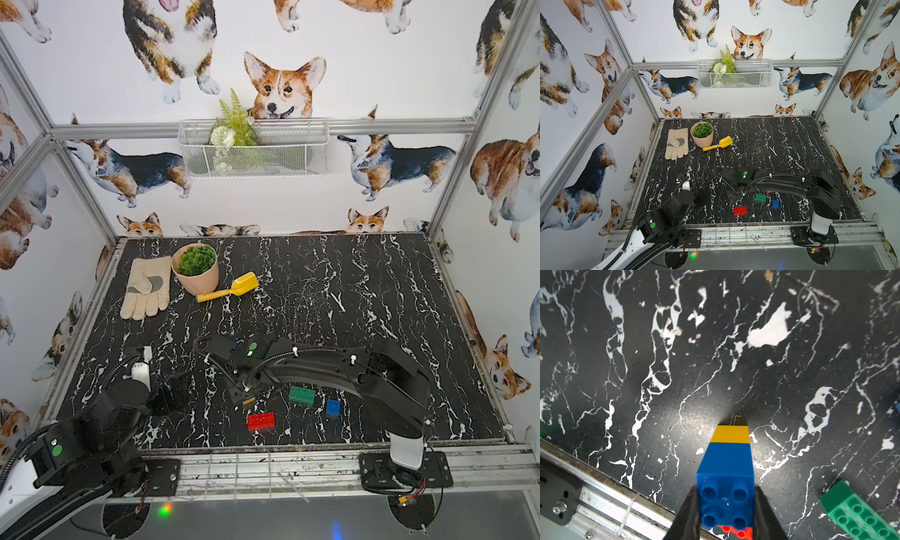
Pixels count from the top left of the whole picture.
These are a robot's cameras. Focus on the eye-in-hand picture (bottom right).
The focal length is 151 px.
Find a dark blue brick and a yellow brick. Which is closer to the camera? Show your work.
Dark blue brick: at (725, 485), depth ≈ 8.1 cm
Yellow brick: at (730, 434), depth ≈ 12.8 cm
Compare the depths: 8.1 < 12.8
Closer to the camera: dark blue brick
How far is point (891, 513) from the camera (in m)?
0.154
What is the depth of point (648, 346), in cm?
14.7
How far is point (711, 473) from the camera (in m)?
0.082
